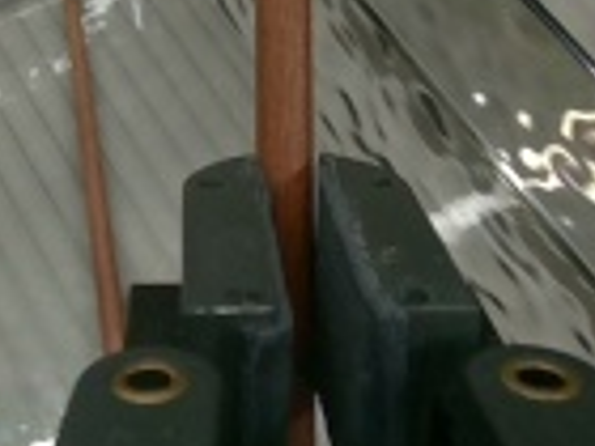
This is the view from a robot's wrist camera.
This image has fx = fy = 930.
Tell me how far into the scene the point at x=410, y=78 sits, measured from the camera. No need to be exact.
22 centimeters

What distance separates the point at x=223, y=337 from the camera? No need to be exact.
7 centimeters

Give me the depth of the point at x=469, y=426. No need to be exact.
7 centimeters

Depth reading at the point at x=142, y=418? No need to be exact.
7 centimeters

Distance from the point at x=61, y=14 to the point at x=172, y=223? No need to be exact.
8 centimeters

